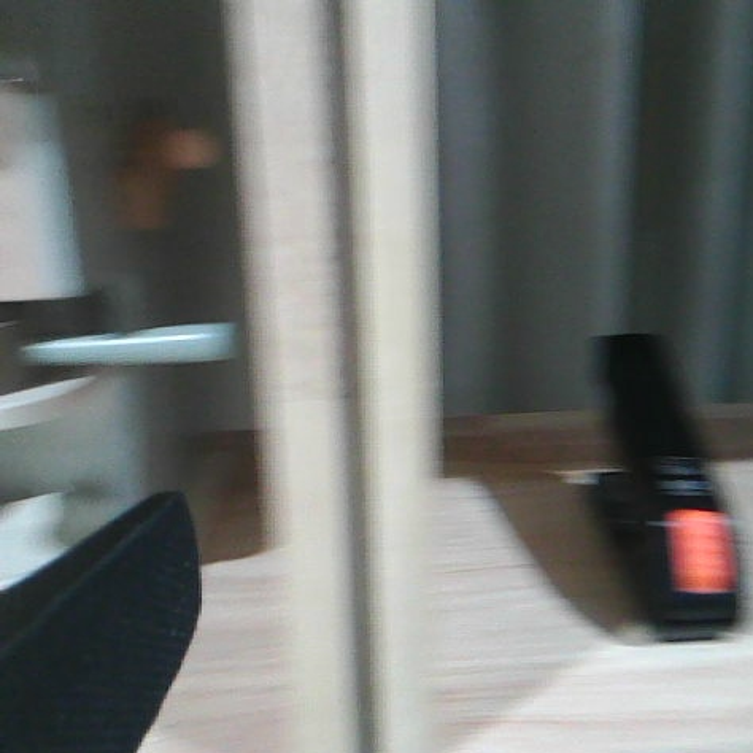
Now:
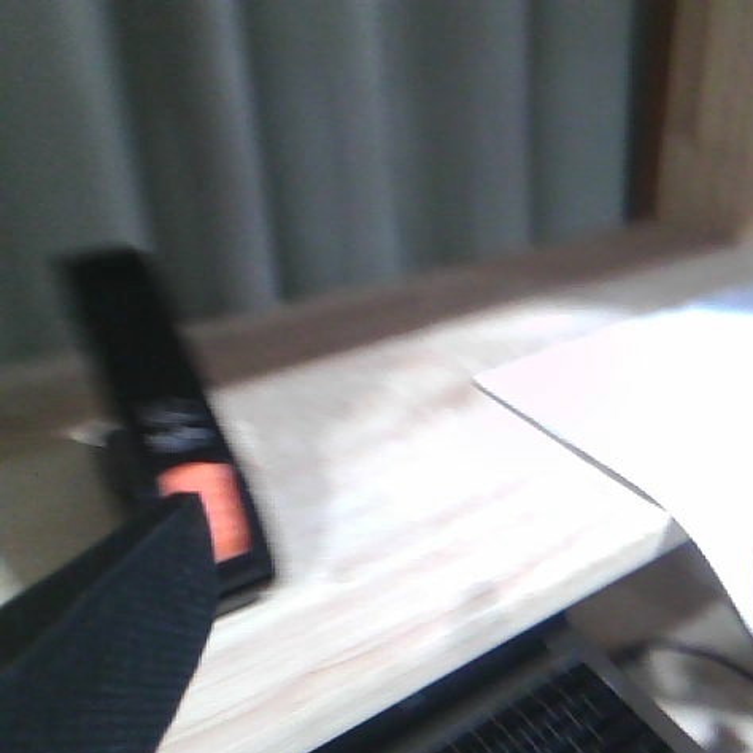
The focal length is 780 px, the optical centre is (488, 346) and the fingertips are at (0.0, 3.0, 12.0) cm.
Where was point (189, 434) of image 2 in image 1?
[688, 485]
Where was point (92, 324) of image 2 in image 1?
[616, 387]
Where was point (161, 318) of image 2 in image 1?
[668, 393]
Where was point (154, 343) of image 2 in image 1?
[661, 410]
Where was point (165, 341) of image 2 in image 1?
[667, 411]
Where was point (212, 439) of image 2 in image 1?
[708, 492]
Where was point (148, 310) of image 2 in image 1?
[659, 385]
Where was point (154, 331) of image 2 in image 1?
[662, 401]
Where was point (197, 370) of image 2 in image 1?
[694, 438]
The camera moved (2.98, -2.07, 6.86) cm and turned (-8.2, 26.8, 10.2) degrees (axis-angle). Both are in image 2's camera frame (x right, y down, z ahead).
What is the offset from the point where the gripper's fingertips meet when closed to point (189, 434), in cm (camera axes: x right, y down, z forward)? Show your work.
Match in image 1: (688, 485)
Lens distortion: small
With the camera's turn undone = (688, 485) rotated by (8.2, -26.8, -10.2) degrees = (328, 365)
Disparity in x = 328 - 189 = 139 px
Pixels from centre = 328 - 488 = -160 px
Depth = (focal length · move right - pixels from centre · move ahead) / disparity = (780 · 2.98 - (-160) · 6.86) / 139 = (2324.4 - (-1097.6)) / 139 = 3422 / 139 = 24.6 cm
Right of the camera ≈ -9.3 cm
Down from the camera ≈ 2.7 cm
From the fingertips = (right, down, depth) - fingertips = (-9.3, 2.7, 24.6) - (0.0, 3.0, 12.0) = (-9.3, -0.3, 12.6) cm
Between the fingers? no
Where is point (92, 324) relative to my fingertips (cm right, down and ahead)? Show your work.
Match in image 1: (616, 387)
Lens distortion: small
With the camera's turn undone = (616, 387) rotated by (8.2, -26.8, -10.2) degrees = (239, 283)
Disparity in x = 239 - 92 = 147 px
Pixels from centre = 239 - 488 = -249 px
Depth = (focal length · move right - pixels from centre · move ahead) / disparity = (780 · 2.98 - (-249) · 6.86) / 147 = (2324.4 - (-1708.14)) / 147 = 4032.54 / 147 = 27.4 cm
Right of the camera ≈ -13.7 cm
Down from the camera ≈ -0.8 cm
From the fingertips = (right, down, depth) - fingertips = (-13.7, -0.8, 27.4) - (0.0, 3.0, 12.0) = (-13.7, -3.8, 15.4) cm
Between the fingers? no
